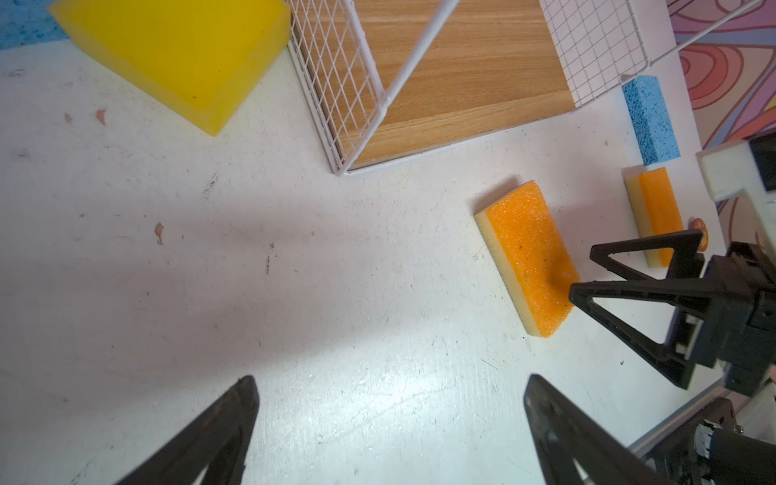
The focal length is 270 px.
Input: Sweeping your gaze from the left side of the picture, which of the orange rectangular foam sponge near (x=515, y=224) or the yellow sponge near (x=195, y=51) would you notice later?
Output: the orange rectangular foam sponge
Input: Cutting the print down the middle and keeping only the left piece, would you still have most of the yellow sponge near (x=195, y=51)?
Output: yes
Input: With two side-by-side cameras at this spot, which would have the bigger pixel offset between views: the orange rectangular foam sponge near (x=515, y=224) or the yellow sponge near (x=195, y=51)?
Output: the yellow sponge
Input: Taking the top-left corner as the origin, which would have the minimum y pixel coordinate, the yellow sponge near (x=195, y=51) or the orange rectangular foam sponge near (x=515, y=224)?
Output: the yellow sponge
